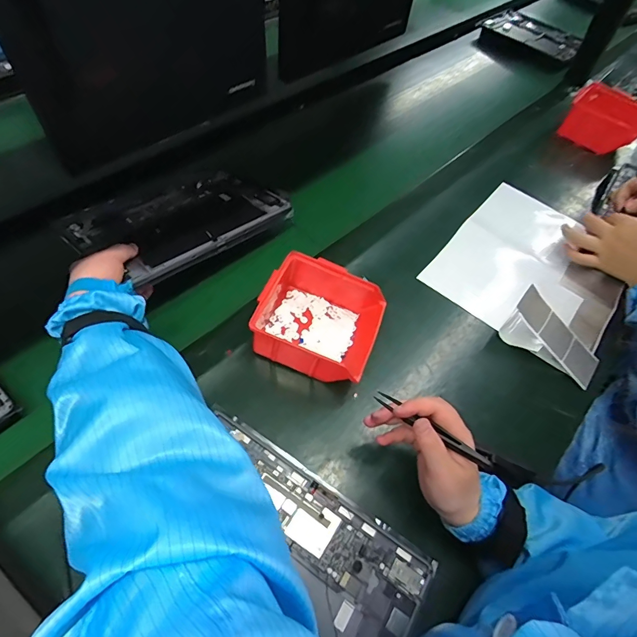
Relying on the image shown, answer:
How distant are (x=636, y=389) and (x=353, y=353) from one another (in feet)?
1.24

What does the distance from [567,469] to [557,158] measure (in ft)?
1.79

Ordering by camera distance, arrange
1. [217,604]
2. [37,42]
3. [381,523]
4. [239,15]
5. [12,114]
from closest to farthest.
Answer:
[217,604], [381,523], [37,42], [239,15], [12,114]

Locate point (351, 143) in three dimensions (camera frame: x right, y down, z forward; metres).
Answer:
(0.071, -0.377, 0.873)

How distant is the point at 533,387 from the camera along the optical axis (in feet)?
1.66

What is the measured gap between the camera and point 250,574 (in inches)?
8.34

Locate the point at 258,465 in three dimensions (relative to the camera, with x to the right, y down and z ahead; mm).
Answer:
(-59, 144, 397)

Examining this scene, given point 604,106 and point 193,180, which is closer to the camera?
point 193,180

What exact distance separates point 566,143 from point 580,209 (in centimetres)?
19.5

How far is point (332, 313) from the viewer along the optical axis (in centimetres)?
52.4

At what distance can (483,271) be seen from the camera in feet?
2.06

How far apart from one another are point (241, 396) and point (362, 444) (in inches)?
5.73

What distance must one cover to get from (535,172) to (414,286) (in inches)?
14.44

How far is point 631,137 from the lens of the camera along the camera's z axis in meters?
0.75

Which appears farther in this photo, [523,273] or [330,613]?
[523,273]

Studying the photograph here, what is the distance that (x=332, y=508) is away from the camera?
14.99 inches

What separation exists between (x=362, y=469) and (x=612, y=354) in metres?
0.37

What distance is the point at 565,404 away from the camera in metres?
0.49

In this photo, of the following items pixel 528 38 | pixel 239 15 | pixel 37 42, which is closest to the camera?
pixel 37 42

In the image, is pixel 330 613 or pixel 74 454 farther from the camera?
pixel 330 613

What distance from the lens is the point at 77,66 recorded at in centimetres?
49.6

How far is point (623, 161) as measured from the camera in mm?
747

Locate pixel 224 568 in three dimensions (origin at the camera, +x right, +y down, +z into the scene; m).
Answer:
(-0.048, 0.127, 0.206)
